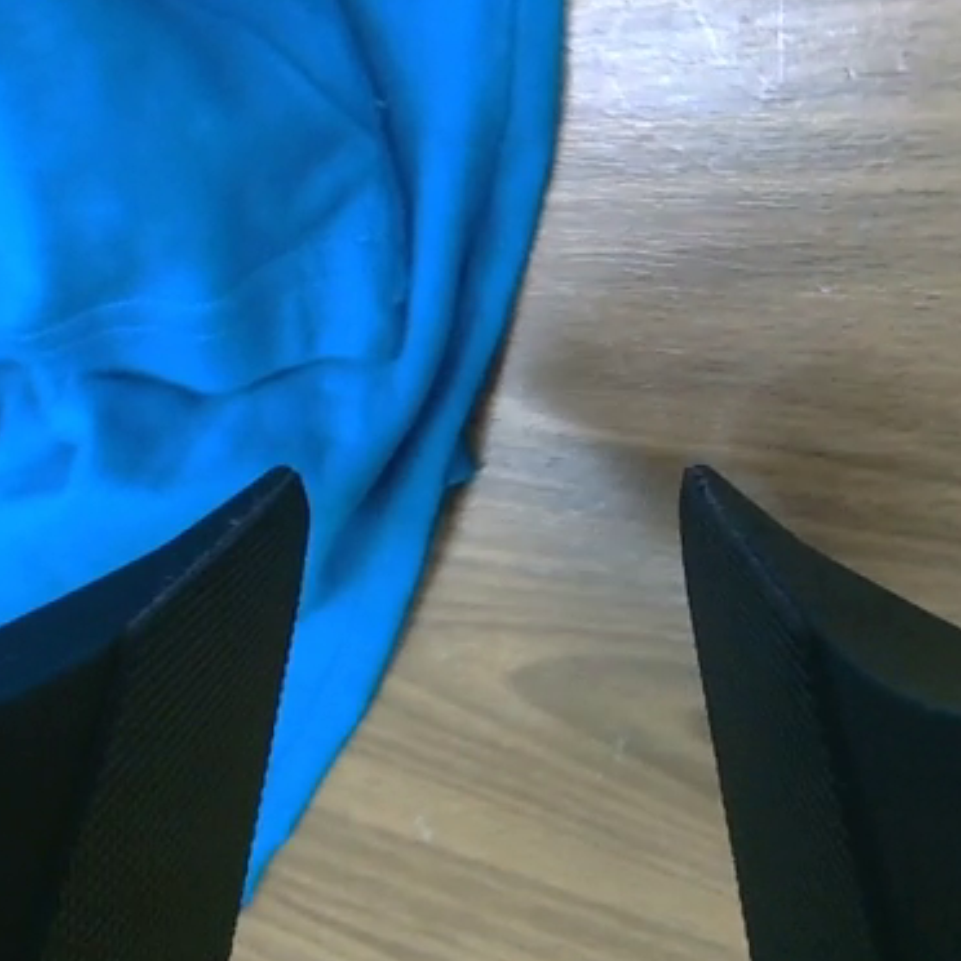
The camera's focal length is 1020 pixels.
**Question:** With a tolerance of 3 cm, is the gripper pointed at the cloth at column 122, row 174?
**Answer:** nope

**Question:** Compute the depth of the cloth at column 122, row 174 in camera coordinates. Answer in centimetres.
**Answer:** About 15.8 cm.

